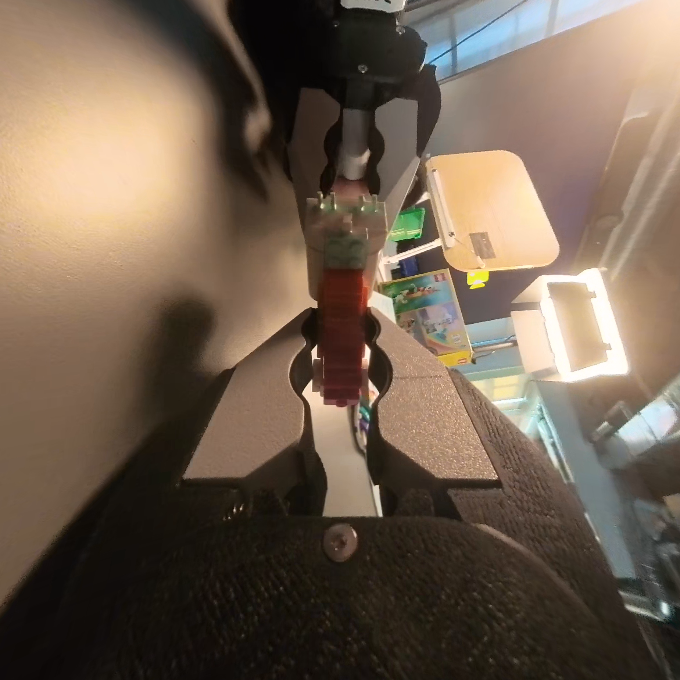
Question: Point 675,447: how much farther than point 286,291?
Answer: The additional distance from the camera to point 675,447, beyond point 286,291, is 267.7 centimetres.

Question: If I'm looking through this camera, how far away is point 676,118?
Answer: The depth at point 676,118 is 196.3 centimetres.

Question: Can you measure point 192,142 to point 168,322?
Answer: The vector from point 192,142 to point 168,322 has a length of 8.4 centimetres.

